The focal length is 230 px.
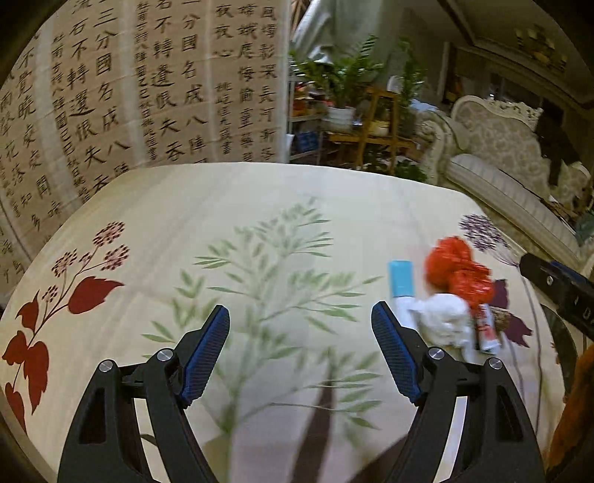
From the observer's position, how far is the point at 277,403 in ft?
0.403

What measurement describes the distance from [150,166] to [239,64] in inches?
19.89

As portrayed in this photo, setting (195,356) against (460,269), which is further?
(460,269)

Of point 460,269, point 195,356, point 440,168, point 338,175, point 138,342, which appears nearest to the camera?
point 195,356

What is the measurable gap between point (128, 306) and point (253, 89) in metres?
0.895

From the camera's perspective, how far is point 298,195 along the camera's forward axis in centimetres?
30.8

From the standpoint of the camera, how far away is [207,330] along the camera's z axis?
0.089 m

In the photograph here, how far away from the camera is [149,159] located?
0.635 m

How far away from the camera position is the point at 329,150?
1410 mm

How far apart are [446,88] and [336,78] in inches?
165.42

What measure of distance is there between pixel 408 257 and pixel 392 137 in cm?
111.1

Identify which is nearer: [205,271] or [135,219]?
[205,271]

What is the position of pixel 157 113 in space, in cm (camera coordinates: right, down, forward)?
(-48.4, -46.3, 56.1)

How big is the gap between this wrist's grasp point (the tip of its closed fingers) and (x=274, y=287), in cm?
6.6

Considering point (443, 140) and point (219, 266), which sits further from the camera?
point (443, 140)

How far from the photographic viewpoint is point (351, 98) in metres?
1.075

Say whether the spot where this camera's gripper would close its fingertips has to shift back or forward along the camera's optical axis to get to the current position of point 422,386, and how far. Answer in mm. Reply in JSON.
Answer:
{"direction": "back", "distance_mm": 73}

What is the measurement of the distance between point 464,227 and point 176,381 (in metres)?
0.375

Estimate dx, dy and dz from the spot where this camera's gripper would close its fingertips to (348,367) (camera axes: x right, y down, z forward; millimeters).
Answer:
(35, 48, 13)

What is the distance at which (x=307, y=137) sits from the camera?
51.08 inches

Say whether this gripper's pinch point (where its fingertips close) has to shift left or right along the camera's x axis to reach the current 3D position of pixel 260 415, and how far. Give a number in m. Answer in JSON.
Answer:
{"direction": "left", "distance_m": 0.024}

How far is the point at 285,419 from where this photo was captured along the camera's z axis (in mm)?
115

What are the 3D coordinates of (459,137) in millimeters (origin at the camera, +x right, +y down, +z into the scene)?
(1176, -827, 1220)

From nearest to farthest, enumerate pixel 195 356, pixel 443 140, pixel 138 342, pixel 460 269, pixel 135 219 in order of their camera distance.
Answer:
pixel 195 356 → pixel 138 342 → pixel 460 269 → pixel 135 219 → pixel 443 140

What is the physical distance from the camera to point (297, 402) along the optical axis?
0.124m

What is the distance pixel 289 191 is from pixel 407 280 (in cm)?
19.9

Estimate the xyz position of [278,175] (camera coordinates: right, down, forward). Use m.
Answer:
(-0.034, -0.121, 0.353)
